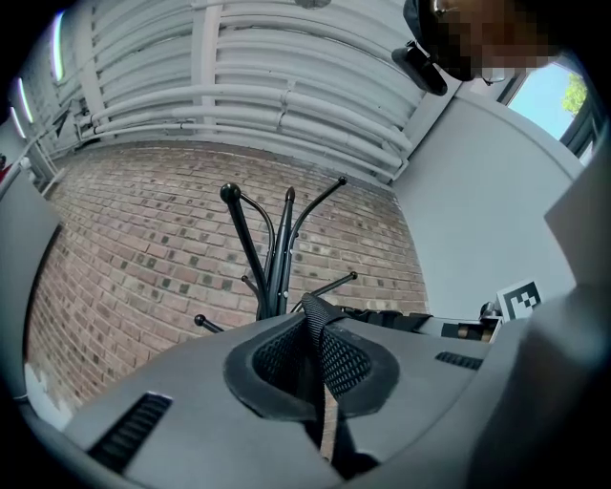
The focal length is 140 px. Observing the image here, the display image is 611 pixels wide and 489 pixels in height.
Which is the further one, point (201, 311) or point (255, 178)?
point (255, 178)

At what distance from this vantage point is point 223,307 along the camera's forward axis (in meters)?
0.462

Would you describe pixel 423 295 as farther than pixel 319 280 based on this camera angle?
Yes

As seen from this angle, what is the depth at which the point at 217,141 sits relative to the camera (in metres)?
0.957

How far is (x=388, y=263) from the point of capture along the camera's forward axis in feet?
2.567

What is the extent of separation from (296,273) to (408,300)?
66.1cm

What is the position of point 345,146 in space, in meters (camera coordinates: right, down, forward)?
(0.298, -0.729, 0.942)

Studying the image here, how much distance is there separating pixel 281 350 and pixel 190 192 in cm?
91.8

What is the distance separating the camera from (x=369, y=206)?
100.8 cm

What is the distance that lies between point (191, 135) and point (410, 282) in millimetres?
2089

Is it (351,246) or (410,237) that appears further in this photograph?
(410,237)

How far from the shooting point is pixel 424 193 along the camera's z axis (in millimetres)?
938

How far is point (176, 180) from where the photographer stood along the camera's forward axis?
0.663 meters

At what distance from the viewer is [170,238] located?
20.16 inches

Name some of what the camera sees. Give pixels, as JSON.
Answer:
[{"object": "coat rack", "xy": [276, 253]}, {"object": "strap", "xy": [318, 323]}]

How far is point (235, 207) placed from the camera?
13.3cm

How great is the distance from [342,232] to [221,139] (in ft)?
4.067

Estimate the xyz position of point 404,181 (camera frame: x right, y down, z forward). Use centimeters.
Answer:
(95.0, -59.3, 116.4)
